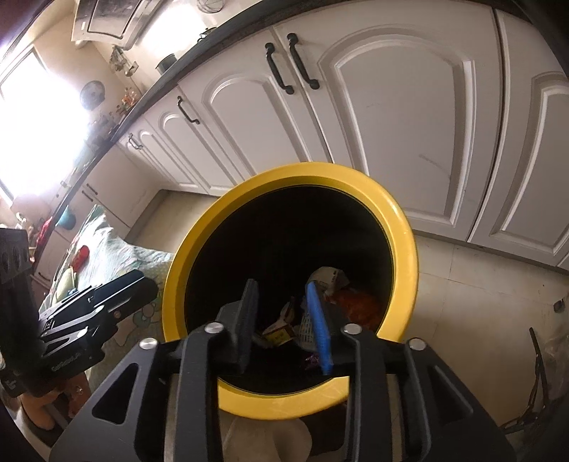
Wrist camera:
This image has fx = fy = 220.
**Question:** Depth to the orange bag near (357, 305), please.
[a] 0.306 m
[b] 0.509 m
**Answer:** [a] 0.306 m

**Question:** Distance of the orange bag near (357, 305) relative to the point at (325, 223)?
[a] 0.137 m
[b] 0.455 m
[c] 0.250 m
**Answer:** [a] 0.137 m

**Question:** Compute the norm of the vector from the point at (435, 172) to the point at (450, 270).
[a] 0.082 m
[b] 0.165 m
[c] 0.332 m
**Answer:** [c] 0.332 m

**Question:** Checking: how far is the point at (450, 270) from my camera right now?
[a] 0.248 m
[b] 0.507 m
[c] 1.039 m
[d] 0.121 m
**Answer:** [b] 0.507 m

**Question:** The point at (325, 223) — depth?
[a] 1.289 m
[b] 0.613 m
[c] 0.291 m
**Answer:** [c] 0.291 m

